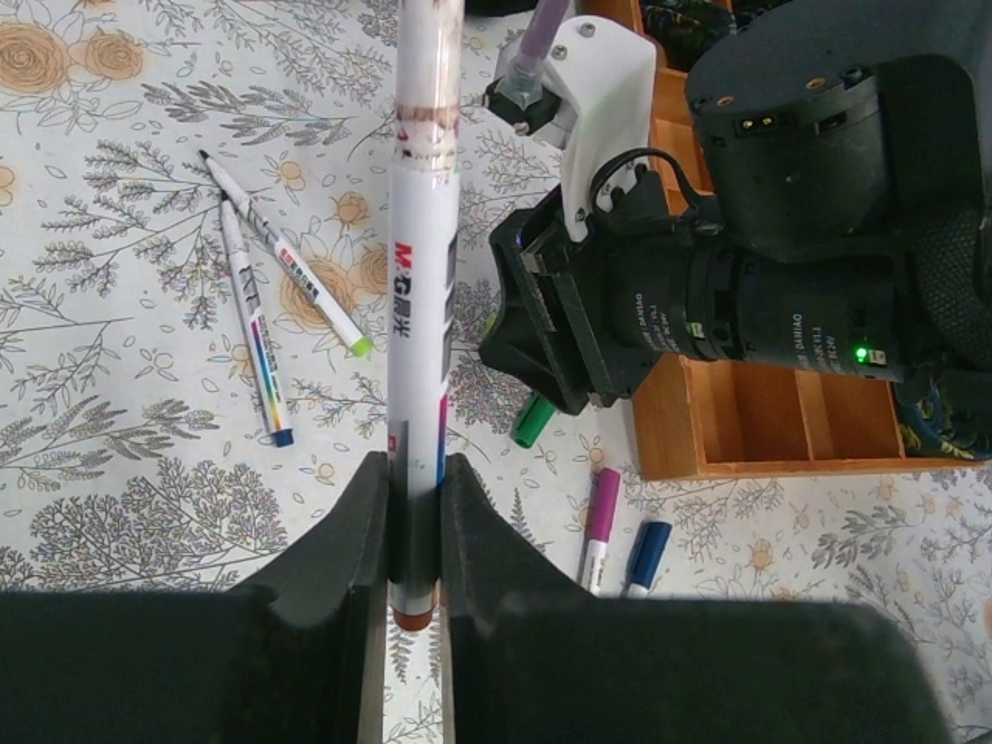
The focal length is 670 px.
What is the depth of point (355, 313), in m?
0.360
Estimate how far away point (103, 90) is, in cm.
33.5
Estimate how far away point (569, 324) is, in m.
0.292
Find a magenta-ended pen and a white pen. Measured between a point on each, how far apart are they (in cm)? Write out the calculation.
Magenta-ended pen: pixel (609, 479), depth ≈ 38.6 cm
White pen: pixel (307, 282), depth ≈ 34.5 cm
Offset in the image plane ≈ 19.9 cm
Depth offset = 38.6 - 34.5 = 4.1 cm
Distance = √(offset in the image plane² + depth offset²) = √(19.9² + 4.1²) = 20.3 cm
